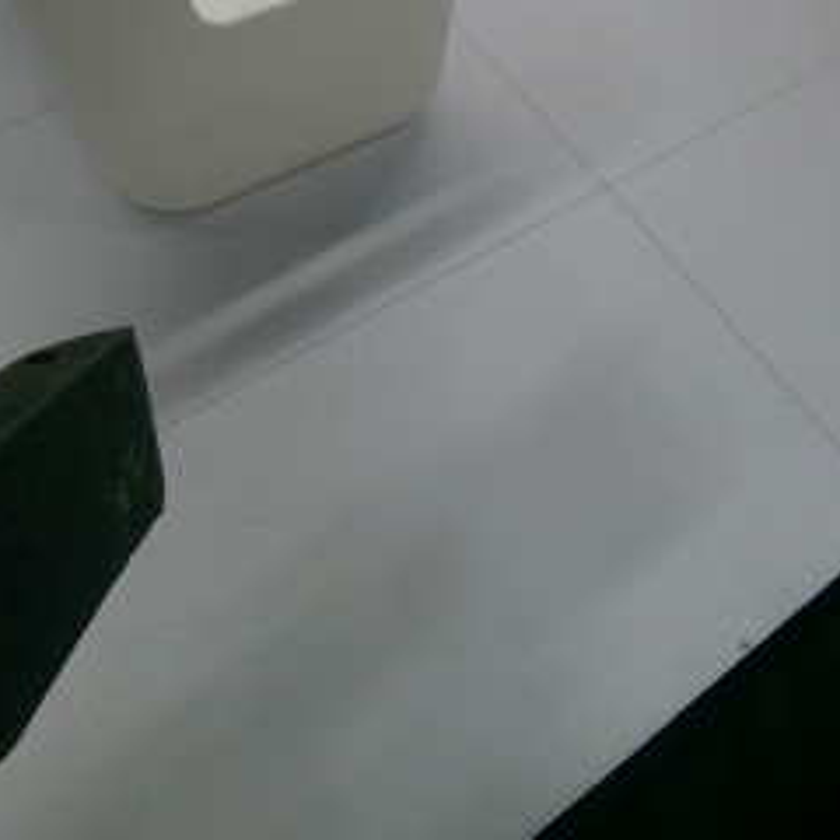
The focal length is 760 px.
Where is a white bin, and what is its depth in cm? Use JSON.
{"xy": [218, 92], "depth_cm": 15.1}
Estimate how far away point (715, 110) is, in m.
0.21
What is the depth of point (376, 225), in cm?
18.7
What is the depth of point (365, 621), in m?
0.15
